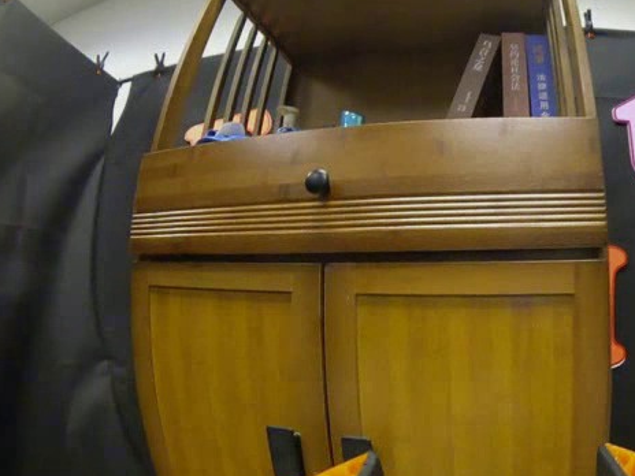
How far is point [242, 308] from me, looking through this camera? 503 millimetres.
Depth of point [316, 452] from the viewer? 443 millimetres.
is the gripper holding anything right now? no, nothing that i can see
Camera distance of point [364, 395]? 433 millimetres.
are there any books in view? yes, up on the shelf
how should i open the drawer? pull the round black knob
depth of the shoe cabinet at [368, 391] 432 millimetres.
